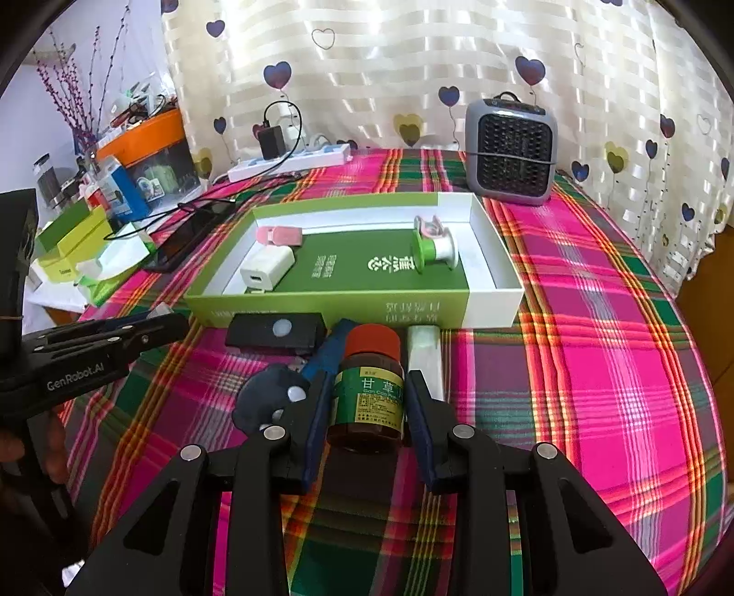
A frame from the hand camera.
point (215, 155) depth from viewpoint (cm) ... 51
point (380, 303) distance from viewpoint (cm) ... 17
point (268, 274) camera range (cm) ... 22
